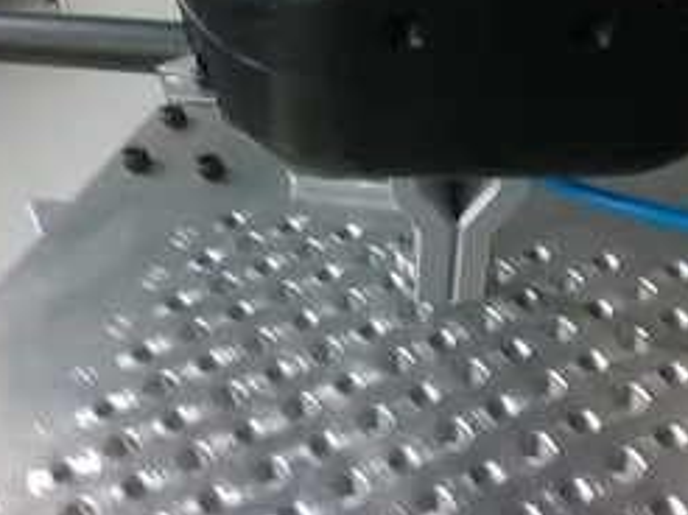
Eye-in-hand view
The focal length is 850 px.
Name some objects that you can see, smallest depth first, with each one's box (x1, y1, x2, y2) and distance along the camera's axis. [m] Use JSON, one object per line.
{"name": "black bolt", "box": [196, 154, 227, 182], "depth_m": 0.300}
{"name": "black bolt", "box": [120, 146, 154, 174], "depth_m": 0.307}
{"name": "black bolt", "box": [157, 104, 187, 129], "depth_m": 0.330}

